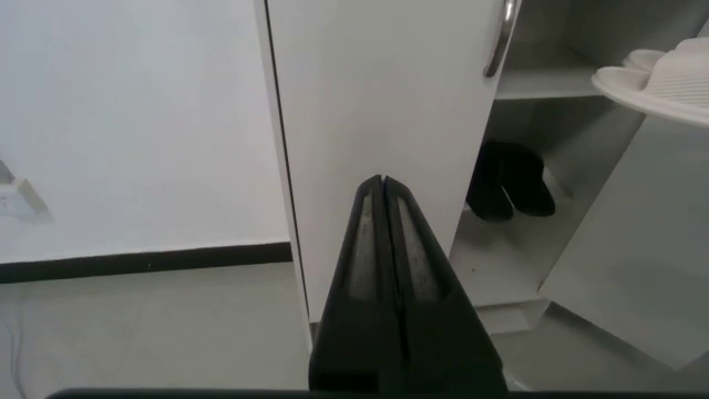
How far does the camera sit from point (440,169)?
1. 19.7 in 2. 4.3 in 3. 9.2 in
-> 1.
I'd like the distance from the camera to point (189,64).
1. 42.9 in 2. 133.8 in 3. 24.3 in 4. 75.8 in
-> 3.
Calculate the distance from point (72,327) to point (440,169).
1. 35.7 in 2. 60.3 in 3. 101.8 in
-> 1.
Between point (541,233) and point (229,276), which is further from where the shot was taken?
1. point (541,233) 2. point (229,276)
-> 2.
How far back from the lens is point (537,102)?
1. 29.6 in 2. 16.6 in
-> 1.
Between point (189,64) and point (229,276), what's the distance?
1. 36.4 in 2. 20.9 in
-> 2.
